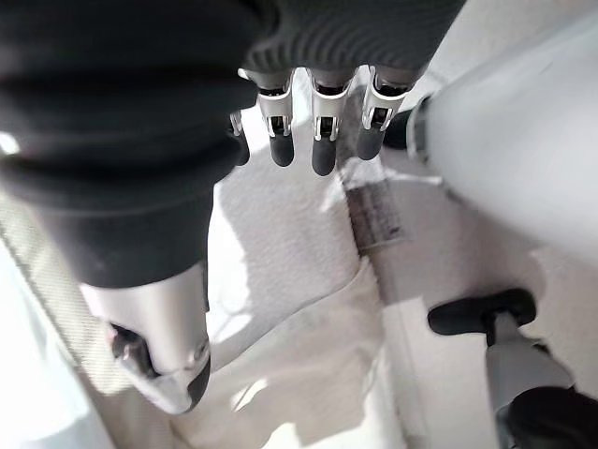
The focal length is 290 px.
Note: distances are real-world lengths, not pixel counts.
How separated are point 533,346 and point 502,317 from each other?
108mm

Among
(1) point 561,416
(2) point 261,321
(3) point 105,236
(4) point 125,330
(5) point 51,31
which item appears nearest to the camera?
(5) point 51,31

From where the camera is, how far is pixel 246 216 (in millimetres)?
379

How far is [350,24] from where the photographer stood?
10.8cm

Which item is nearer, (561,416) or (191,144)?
(191,144)

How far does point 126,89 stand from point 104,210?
0.03 m

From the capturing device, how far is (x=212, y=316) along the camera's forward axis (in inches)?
14.67

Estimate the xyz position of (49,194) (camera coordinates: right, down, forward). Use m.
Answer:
(-0.057, -0.007, 0.065)

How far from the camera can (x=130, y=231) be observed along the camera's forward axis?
77 mm

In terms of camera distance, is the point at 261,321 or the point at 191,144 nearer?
the point at 191,144

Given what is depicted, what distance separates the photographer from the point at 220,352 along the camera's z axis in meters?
0.38

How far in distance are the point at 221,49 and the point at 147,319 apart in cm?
11.0

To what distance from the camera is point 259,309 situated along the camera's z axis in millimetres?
398

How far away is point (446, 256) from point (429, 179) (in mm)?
158

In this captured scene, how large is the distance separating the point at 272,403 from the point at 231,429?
63 millimetres

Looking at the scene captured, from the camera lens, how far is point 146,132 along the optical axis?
0.211ft

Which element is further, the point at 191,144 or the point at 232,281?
the point at 232,281

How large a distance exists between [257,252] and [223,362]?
0.15 metres

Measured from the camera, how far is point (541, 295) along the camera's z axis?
0.61 metres

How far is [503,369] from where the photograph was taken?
386 millimetres

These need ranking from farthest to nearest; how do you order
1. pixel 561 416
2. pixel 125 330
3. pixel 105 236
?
1. pixel 561 416
2. pixel 125 330
3. pixel 105 236

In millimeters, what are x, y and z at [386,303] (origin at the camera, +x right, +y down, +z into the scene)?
(180, 164, 618)

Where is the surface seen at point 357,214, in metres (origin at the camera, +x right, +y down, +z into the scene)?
(0.121, -0.020, 0.616)
